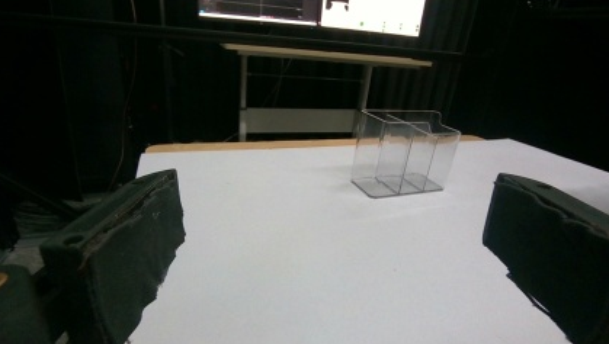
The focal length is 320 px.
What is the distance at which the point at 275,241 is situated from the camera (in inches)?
12.02

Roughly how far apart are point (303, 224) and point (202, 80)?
1.892 metres

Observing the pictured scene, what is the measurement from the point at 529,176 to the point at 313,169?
385mm

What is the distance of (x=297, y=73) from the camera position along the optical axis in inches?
82.81

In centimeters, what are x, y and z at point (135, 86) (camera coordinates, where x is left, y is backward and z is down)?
(82.7, -154.0, -42.1)

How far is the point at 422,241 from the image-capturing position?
32.9cm

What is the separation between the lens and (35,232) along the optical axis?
1.233m

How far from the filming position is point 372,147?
0.397 meters

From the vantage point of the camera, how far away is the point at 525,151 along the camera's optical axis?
0.684 meters

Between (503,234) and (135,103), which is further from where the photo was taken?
(135,103)

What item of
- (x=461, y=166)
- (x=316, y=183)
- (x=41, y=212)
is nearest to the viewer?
(x=316, y=183)

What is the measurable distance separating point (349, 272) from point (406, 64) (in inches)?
54.89

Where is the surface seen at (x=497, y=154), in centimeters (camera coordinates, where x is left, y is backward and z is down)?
(-39.5, -64.2, -3.6)

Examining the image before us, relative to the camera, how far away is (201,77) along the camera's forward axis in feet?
6.530

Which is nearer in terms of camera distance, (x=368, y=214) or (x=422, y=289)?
(x=422, y=289)

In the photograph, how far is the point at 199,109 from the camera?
208.3 cm

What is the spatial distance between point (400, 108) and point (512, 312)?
250.2 cm
